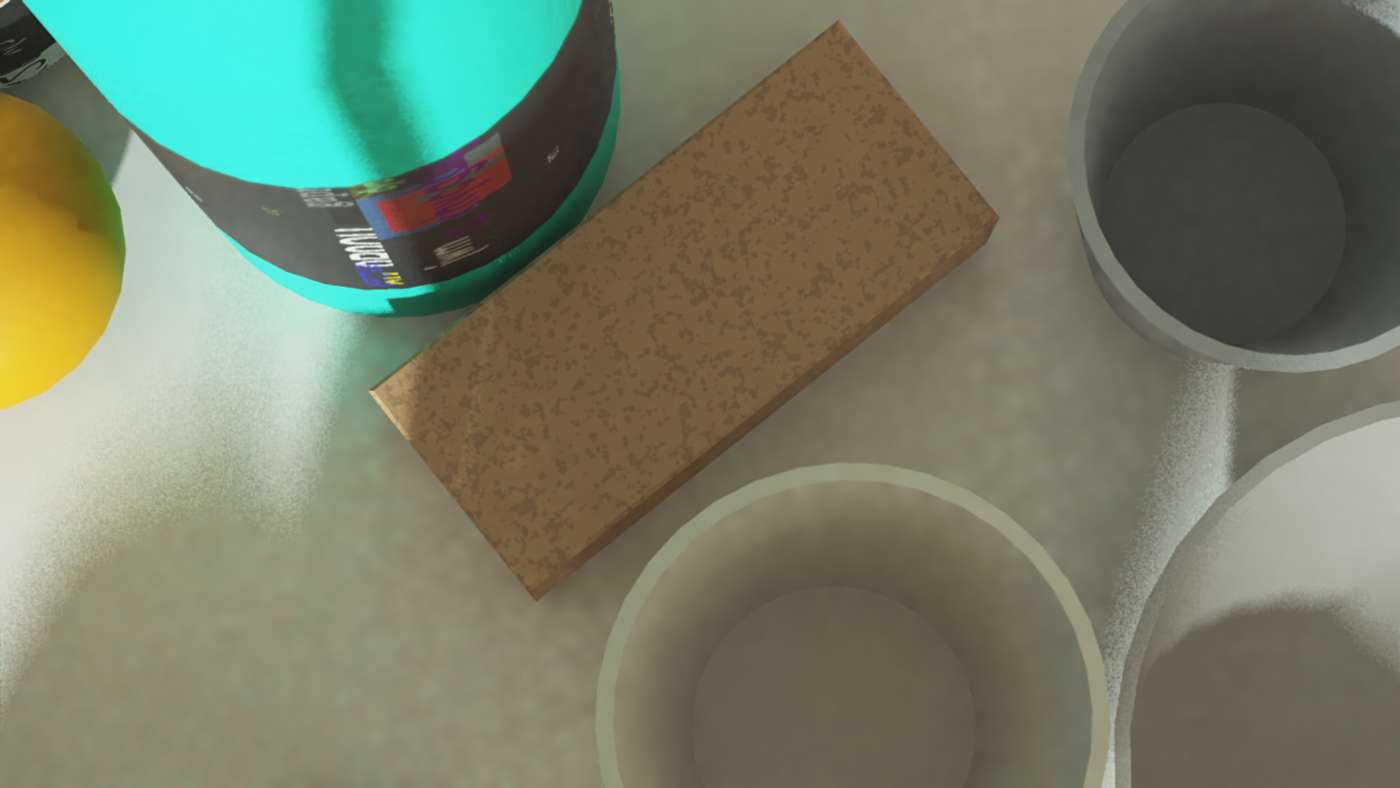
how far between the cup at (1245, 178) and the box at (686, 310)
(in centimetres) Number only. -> 11.8
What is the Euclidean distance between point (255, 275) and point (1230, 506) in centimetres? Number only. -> 19.5
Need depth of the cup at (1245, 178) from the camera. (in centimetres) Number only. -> 71.6
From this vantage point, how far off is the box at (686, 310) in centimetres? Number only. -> 68.2
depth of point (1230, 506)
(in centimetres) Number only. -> 67.9
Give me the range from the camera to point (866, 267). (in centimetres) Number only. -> 68.3
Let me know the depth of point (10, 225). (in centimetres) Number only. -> 66.4
